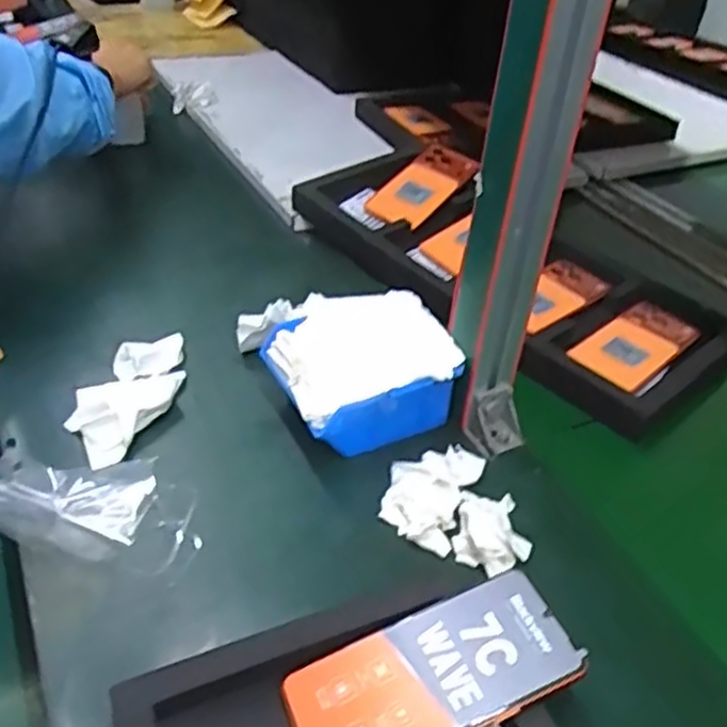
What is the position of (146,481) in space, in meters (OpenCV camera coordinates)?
(-0.164, 0.089, 0.553)

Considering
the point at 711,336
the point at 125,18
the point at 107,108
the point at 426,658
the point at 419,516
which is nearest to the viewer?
the point at 426,658

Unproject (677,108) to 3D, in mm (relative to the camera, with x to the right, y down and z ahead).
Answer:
(521, -423, 1216)

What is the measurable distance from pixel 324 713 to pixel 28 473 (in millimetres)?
289

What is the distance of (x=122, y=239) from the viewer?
0.832m

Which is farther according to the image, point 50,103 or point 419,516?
point 50,103

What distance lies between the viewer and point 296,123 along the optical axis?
113.0 cm

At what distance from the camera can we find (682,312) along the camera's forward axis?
77.3cm

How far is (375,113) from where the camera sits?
111.5cm

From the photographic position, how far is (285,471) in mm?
598

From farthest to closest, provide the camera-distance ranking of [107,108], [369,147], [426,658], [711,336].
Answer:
[369,147]
[107,108]
[711,336]
[426,658]

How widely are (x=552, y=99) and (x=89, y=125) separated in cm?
54.7

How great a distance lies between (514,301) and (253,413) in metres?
0.244

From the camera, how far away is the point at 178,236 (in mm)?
852

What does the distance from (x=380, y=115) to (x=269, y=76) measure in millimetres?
214

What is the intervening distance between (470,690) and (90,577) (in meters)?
0.258

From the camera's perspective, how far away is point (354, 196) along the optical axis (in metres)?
0.872

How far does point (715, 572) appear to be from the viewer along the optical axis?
4.679 feet

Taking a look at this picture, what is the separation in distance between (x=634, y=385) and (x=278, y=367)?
0.332 meters

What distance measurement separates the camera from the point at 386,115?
1092mm

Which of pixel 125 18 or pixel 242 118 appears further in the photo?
pixel 125 18

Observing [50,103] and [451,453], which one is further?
[50,103]

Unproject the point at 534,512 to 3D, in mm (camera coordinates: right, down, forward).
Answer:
(128, 111, 549)
